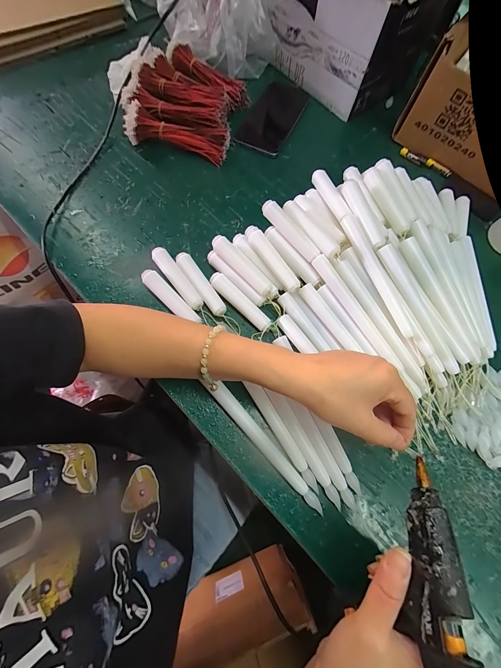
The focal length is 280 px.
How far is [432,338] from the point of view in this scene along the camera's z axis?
28.8 cm

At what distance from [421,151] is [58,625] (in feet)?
2.159

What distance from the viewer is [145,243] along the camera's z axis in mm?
359

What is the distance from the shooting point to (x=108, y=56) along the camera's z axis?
1.526 ft

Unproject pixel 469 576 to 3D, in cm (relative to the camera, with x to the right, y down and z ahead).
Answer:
(20.4, 22.6, 25.9)

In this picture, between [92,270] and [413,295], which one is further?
[92,270]

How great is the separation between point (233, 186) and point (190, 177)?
0.063 metres

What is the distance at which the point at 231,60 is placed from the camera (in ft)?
1.369

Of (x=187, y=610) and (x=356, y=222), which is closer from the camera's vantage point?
(x=356, y=222)

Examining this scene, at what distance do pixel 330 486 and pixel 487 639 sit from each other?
17.8 centimetres

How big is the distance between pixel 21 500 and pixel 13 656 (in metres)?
0.081

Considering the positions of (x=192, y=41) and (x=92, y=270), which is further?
(x=192, y=41)

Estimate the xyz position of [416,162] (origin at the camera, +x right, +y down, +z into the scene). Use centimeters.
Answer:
(25.4, -26.4, 42.6)

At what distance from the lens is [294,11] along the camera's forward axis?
0.391 metres

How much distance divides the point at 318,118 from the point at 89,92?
376 mm

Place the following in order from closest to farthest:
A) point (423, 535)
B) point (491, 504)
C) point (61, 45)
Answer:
point (423, 535), point (491, 504), point (61, 45)

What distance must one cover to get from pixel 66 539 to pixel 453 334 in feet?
1.312

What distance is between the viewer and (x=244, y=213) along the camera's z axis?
0.382 m

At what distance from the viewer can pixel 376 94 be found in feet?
1.431

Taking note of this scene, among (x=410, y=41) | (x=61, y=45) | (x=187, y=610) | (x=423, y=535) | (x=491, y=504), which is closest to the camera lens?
(x=423, y=535)

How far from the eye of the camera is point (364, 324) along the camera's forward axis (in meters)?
0.302

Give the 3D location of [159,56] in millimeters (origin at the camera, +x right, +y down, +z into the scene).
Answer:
(-137, -415, 415)

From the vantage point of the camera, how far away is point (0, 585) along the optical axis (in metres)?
0.172
